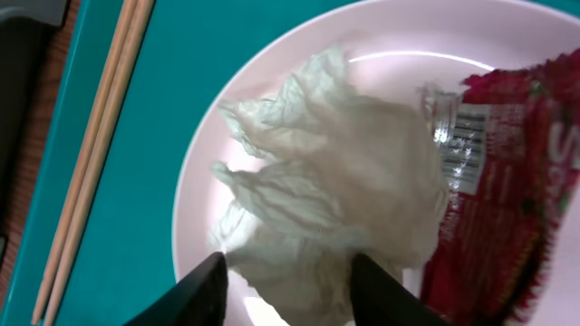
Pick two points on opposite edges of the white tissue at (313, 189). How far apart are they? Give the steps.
Real span ≈ 8.2 cm
Edge pixels: (226, 257), (416, 111)
Span in the image = sqrt((416 - 226)^2 + (257 - 111)^2) = 240 px
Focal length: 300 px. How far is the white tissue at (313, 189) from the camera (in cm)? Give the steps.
Distance = focal length * real span / span in the image = 300 * 8.2 / 240 = 10.2 cm
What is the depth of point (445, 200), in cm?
10.0
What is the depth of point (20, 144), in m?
0.208
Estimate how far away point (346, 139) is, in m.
0.101
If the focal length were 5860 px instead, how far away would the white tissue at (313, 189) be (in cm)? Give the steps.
Distance = focal length * real span / span in the image = 5860 * 8.2 / 240 = 200.2 cm
